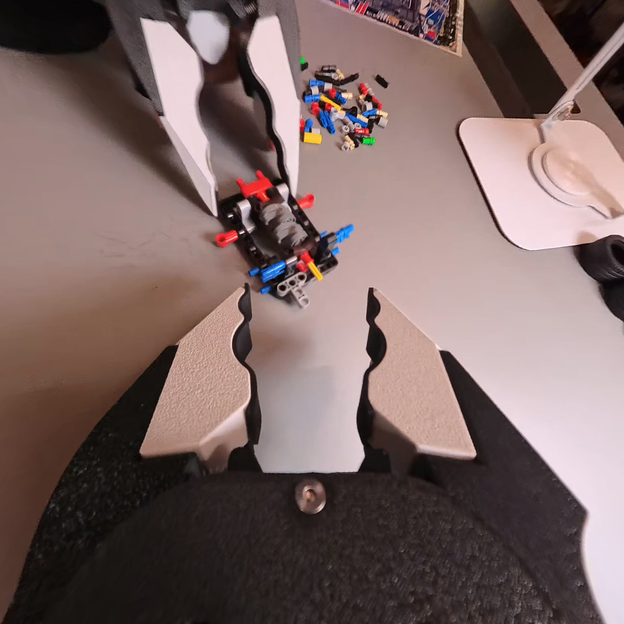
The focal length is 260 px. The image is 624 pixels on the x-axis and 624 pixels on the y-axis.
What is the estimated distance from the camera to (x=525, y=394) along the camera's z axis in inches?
8.32

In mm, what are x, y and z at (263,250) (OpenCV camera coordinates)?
(-38, -49, 206)

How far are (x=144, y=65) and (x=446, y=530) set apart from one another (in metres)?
0.231

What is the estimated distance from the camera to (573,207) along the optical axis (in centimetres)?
28.4

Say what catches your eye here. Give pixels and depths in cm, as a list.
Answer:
- assembly [280, 233]: 18.1 cm
- printed booklet [405, 20]: 33.5 cm

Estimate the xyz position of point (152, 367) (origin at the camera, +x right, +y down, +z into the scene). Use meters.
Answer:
(-0.050, 0.017, 0.082)

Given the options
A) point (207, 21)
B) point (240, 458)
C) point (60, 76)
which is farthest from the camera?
point (60, 76)

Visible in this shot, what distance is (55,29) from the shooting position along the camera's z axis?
0.214 m

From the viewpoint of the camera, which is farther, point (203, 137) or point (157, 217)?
point (157, 217)

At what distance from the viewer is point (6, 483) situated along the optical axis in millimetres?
139

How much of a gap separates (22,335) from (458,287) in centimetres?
31.5

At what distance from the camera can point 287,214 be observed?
7.24 inches

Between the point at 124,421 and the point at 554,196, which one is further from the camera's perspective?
the point at 554,196

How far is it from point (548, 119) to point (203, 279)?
16.61 inches

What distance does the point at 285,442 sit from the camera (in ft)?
0.556

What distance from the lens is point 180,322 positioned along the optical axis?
0.179 metres

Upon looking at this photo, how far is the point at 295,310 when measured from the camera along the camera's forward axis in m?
0.197

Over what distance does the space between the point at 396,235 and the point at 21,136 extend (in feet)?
0.990
